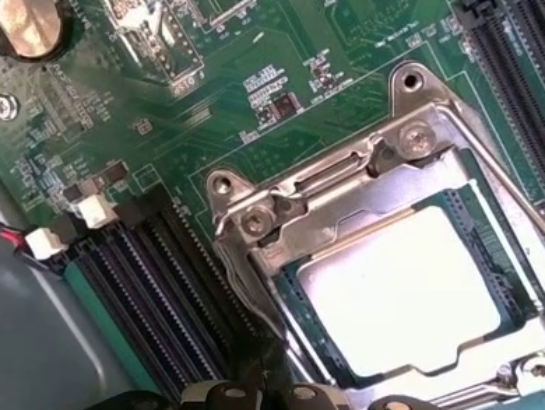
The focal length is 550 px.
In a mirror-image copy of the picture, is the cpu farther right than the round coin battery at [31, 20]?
no
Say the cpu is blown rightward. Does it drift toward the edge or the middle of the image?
the edge
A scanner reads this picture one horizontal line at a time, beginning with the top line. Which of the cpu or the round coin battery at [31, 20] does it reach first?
the round coin battery
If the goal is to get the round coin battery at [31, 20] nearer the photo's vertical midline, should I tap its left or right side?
left
